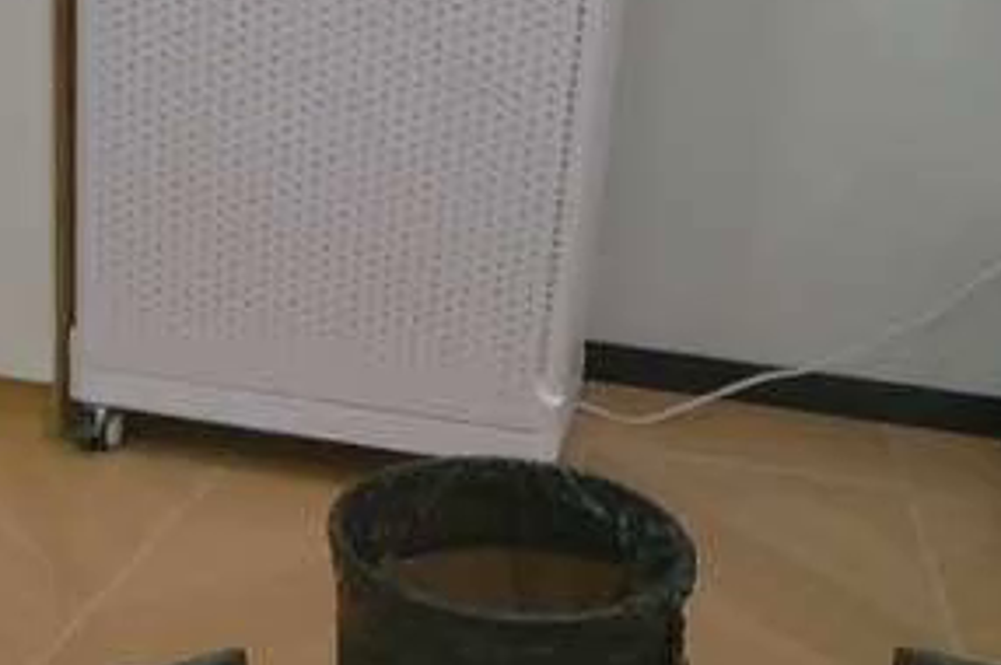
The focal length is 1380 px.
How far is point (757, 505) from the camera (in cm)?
162.1
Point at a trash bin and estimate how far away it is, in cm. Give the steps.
Position in the image: (509, 621)
Edges: (337, 626), (684, 626)
Span in the image = 684 - 337 = 347 px
Real span ≈ 20.6 cm
Depth = focal length * real span / span in the image = 1380 * 20.6 / 347 = 81.9 cm
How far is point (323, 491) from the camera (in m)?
1.522
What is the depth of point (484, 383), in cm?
147.5
